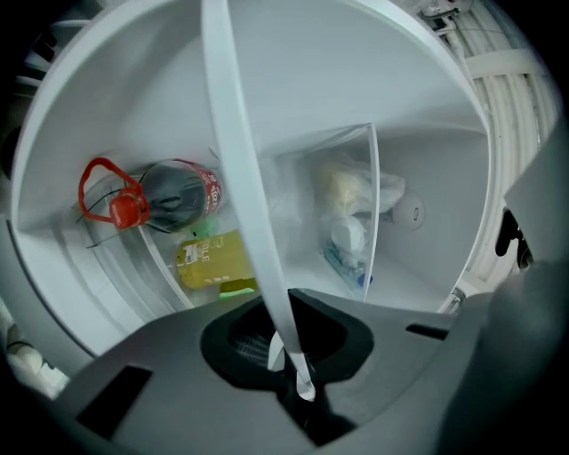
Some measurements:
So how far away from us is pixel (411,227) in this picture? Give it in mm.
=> Approximately 305 mm.
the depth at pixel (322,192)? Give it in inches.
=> Approximately 16.7 in.
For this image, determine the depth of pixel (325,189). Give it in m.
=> Approximately 0.398 m.
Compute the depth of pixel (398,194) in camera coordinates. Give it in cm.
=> Approximately 29.8 cm.
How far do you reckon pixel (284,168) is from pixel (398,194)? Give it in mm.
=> Approximately 350 mm.
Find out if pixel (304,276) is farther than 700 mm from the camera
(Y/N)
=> N.
